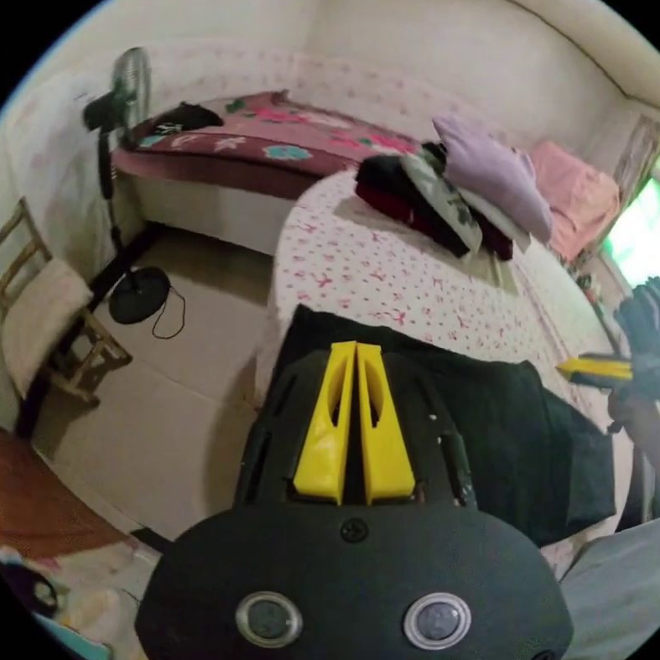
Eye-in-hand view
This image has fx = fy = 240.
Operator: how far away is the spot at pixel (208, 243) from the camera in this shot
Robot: Looking through the camera, the spot at pixel (208, 243) is about 60.0 inches away.
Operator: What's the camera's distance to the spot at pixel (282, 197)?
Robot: The distance between the lens and the spot at pixel (282, 197) is 37.7 inches.
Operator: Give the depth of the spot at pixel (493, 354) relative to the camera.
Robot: Along the camera's viewing axis, the spot at pixel (493, 354) is 14.0 inches out.
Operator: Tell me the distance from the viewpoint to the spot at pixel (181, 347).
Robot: From the lens, the spot at pixel (181, 347) is about 43.6 inches away.
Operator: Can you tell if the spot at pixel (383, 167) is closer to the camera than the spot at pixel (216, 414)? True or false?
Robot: true
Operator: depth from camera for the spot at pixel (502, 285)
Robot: The depth at the spot at pixel (502, 285) is 19.6 inches.
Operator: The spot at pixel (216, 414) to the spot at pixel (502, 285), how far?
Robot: In the real scene, the spot at pixel (216, 414) and the spot at pixel (502, 285) are separated by 46.4 inches, point to point.
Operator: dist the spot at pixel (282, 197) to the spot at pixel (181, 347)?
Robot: The segment joining the spot at pixel (282, 197) and the spot at pixel (181, 347) has a length of 34.5 inches.
